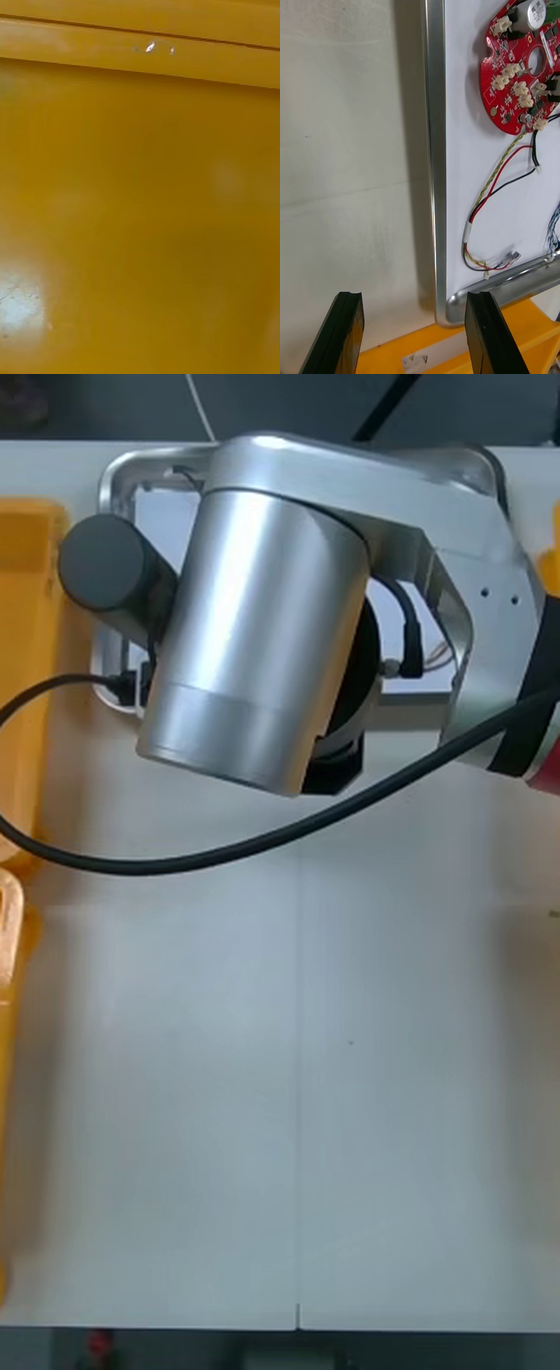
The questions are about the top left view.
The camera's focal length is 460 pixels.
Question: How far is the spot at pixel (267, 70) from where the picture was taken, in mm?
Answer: Its depth is about 192 mm.

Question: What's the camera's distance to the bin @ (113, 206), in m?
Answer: It's roughly 0.280 m from the lens.

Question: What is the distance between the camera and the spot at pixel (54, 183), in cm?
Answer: Looks like 27.0 cm.

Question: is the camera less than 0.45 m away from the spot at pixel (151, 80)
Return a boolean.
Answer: true

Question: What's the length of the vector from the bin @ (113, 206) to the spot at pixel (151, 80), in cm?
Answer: 7.9 cm

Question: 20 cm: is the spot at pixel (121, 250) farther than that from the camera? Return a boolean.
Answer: true

